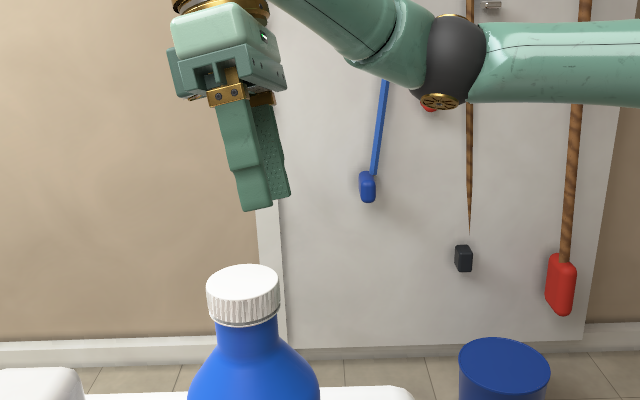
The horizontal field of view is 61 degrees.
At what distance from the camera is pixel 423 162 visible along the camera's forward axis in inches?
71.29

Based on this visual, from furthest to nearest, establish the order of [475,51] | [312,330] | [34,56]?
[312,330], [34,56], [475,51]

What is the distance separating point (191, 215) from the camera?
200.3cm

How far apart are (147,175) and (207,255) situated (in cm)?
37.3

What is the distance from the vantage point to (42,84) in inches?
72.08

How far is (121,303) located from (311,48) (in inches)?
49.05

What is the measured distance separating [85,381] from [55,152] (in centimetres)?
88.1

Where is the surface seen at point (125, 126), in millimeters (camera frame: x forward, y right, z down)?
(1883, -676, -255)

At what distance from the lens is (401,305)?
2009 mm

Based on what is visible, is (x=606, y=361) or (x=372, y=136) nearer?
(x=372, y=136)

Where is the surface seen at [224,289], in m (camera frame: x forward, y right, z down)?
(0.362, -0.064, 0.060)

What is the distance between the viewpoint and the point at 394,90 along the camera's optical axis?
1.725 meters

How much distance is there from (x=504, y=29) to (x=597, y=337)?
1.962 metres

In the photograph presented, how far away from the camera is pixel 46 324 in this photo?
7.126 ft

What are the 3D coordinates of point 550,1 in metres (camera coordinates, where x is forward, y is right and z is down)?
(1.630, 0.693, -0.597)

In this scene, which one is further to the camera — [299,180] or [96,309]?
[96,309]

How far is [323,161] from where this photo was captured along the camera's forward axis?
1.809m

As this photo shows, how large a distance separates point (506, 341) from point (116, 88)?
158.7 centimetres

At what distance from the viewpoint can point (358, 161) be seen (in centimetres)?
180.9

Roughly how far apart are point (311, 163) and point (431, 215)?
45.6cm

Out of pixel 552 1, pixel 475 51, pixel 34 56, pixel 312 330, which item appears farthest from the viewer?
pixel 312 330

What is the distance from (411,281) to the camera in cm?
197.3

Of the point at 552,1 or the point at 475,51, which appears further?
the point at 552,1
